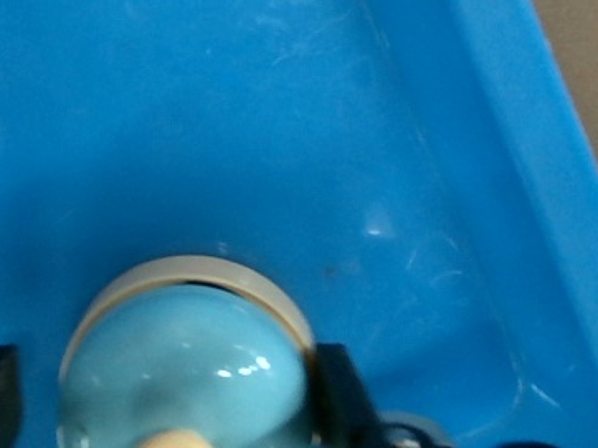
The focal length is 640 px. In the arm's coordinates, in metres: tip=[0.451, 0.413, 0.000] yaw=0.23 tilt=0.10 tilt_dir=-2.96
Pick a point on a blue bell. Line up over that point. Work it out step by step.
Blue bell: at (190, 389)
Spot straight below the gripper: (166, 366)
Gap right in the image ≈ 0.011 m
Gap up in the image ≈ 0.013 m (as if seen from straight overhead; perspective puts the point's pixel below the landing spot)
Image right, in the arm's axes = (cos(yaw), sin(yaw)) = (cos(0.23), sin(0.23)) = (0.974, 0.228)
Image up, in the arm's axes = (-sin(yaw), cos(yaw)) = (-0.228, 0.974)
Move = gap right × image right + gap up × image up = 0.011 × (0.974, 0.228) + 0.013 × (-0.228, 0.974) = (0.008, 0.015) m
Goal = tip + move = (0.451, 0.413) + (0.008, 0.015) = (0.459, 0.428) m
Distance to move = √(0.008² + 0.015²) = 0.017 m
Lined up already (within 0.02 m)? 0.017 < 0.02, so yes
